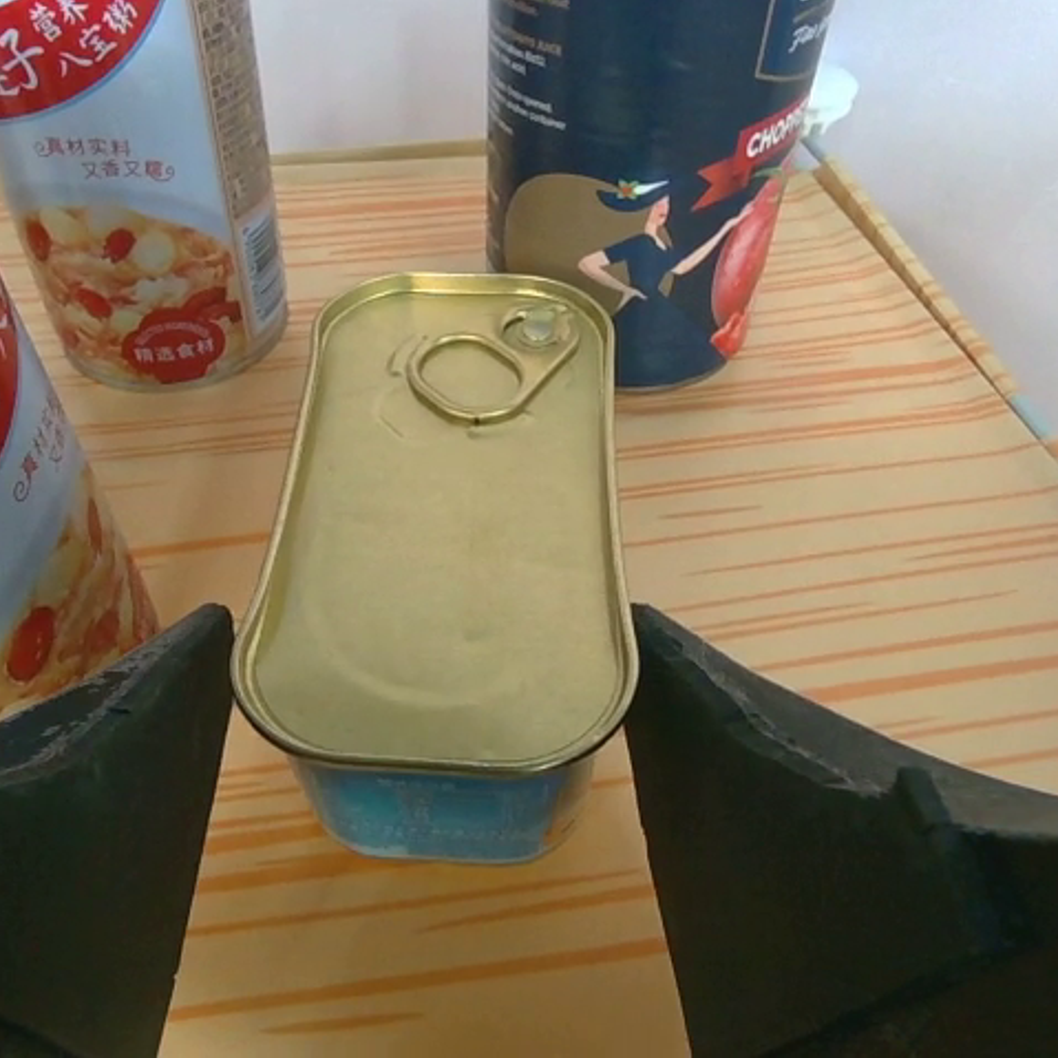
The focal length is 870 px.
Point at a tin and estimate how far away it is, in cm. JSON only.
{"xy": [646, 113], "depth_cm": 17.2}
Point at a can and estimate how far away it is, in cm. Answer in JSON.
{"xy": [436, 654], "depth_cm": 12.1}
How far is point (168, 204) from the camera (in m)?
0.192
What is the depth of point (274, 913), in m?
0.143
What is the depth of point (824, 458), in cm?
20.5
